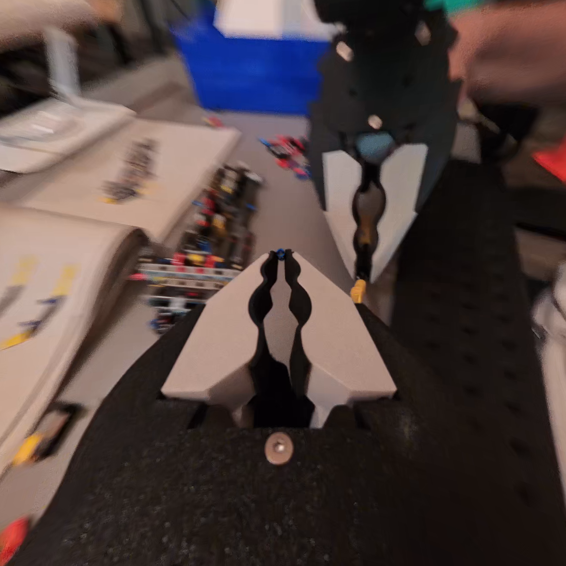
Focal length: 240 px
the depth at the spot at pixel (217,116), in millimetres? 424
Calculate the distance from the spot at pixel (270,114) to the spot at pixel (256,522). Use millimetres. 521
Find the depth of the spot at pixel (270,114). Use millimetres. 430
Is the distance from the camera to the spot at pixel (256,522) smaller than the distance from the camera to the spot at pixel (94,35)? yes
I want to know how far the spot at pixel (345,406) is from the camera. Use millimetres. 60
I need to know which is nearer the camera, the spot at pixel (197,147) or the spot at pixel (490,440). spot at pixel (490,440)
